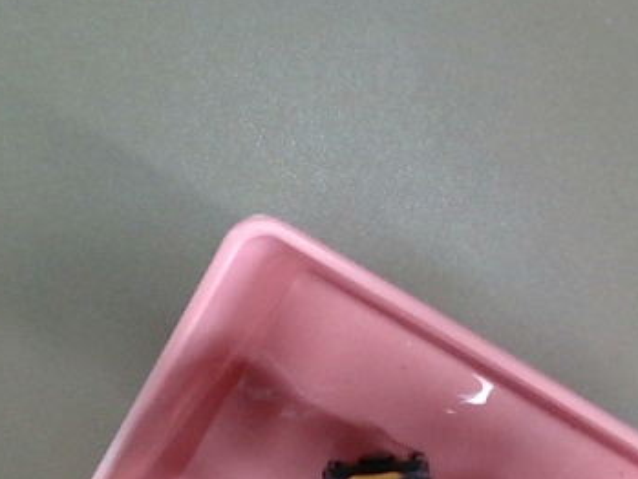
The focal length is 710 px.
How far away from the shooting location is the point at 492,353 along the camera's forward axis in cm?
15.6

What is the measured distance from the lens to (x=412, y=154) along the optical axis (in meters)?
0.208

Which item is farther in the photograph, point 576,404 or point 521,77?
point 521,77

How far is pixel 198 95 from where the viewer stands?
0.214 metres

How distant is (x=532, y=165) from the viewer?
0.673ft

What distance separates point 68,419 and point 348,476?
0.299 feet

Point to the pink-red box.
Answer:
(595, 437)

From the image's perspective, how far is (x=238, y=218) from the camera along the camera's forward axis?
212 mm

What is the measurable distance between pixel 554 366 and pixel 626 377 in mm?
22

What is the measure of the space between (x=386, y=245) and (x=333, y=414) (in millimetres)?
52

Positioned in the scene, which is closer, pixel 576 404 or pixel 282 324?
pixel 576 404

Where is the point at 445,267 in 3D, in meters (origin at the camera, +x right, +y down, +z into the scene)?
(0.037, 0.008, 0.206)

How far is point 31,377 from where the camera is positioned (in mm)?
215

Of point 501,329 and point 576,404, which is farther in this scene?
point 501,329

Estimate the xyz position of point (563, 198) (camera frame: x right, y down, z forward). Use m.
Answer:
(0.072, -0.012, 0.204)

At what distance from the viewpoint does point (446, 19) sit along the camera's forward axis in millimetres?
209

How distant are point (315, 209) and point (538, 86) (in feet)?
0.244

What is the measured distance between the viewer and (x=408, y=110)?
8.22 inches
